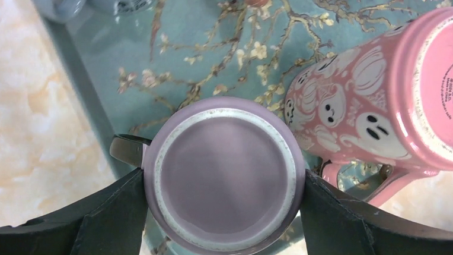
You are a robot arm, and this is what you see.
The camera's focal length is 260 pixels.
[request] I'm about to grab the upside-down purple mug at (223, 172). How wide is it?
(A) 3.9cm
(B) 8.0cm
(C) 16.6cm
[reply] (B) 8.0cm
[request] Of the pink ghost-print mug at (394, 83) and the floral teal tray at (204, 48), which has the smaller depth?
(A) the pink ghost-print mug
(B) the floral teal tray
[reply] (A) the pink ghost-print mug
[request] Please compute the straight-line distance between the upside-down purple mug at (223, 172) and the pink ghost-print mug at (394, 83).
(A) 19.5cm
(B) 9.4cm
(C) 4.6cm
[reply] (B) 9.4cm
